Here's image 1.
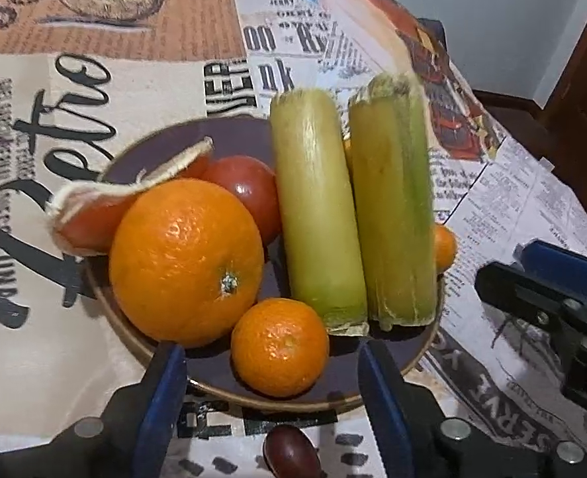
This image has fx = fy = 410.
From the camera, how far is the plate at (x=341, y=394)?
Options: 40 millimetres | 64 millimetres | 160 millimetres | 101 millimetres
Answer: 160 millimetres
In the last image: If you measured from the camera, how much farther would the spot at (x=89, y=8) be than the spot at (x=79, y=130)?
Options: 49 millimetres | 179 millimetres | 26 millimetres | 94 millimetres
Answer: 94 millimetres
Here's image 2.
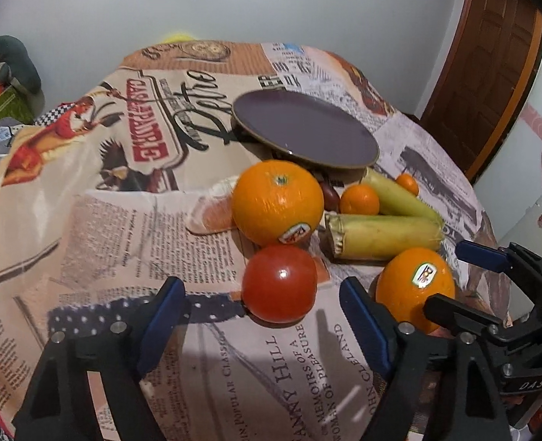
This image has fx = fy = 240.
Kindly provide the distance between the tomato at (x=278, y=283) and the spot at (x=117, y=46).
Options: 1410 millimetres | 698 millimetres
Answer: 1410 millimetres
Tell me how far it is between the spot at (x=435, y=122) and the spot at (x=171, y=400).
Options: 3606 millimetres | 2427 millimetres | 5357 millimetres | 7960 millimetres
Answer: 2427 millimetres
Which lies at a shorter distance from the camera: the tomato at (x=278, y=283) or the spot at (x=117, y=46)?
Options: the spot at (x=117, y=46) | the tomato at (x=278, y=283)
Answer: the tomato at (x=278, y=283)
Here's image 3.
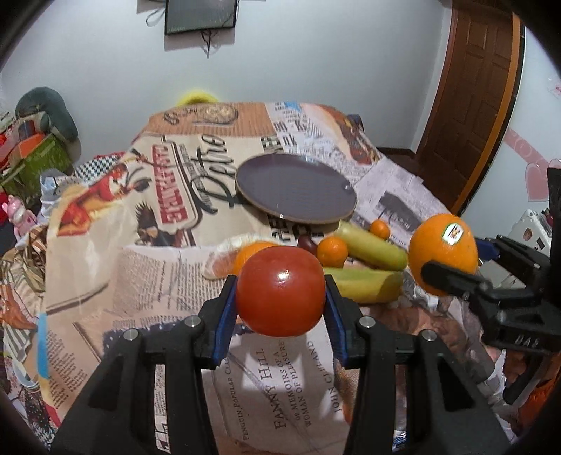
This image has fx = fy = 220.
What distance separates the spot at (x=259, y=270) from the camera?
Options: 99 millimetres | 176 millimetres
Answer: 99 millimetres
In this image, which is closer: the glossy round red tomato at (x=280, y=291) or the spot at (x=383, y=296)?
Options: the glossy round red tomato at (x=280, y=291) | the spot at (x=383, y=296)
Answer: the glossy round red tomato at (x=280, y=291)
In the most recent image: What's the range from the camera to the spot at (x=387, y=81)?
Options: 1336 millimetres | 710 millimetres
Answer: 1336 millimetres
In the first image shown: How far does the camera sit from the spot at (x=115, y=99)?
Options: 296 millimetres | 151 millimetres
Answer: 296 millimetres
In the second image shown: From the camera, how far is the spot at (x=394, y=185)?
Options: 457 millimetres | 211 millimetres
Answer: 211 millimetres
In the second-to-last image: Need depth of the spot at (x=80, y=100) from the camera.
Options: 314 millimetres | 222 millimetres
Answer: 222 millimetres
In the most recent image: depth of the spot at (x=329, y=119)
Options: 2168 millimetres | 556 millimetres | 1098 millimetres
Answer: 556 millimetres
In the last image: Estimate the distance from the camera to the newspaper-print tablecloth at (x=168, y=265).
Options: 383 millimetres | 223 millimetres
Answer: 223 millimetres
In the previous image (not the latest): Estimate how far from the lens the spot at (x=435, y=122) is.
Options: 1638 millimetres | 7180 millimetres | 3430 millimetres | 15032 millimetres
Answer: 1638 millimetres
